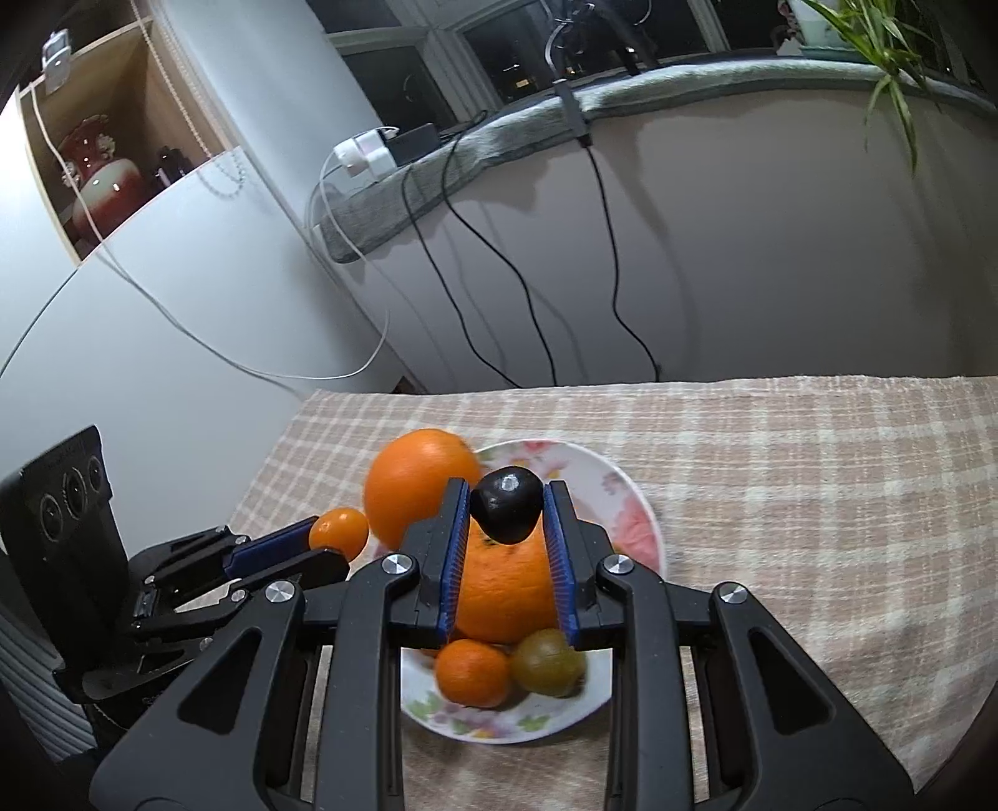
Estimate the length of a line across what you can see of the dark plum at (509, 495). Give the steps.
Real span ≈ 2.7 cm
Opposite edges: (489, 538), (524, 467)
Apparent span = √((524 - 489)² + (538 - 467)²) = 79 px
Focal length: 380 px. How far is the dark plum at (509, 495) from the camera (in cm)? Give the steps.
Distance = focal length × real span / apparent span = 380 × 2.7 / 79 = 13.0 cm
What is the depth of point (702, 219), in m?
0.311
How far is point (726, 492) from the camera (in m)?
0.187
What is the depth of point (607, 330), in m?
0.470
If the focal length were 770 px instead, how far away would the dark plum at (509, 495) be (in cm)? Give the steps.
Distance = focal length × real span / apparent span = 770 × 2.7 / 79 = 26.3 cm
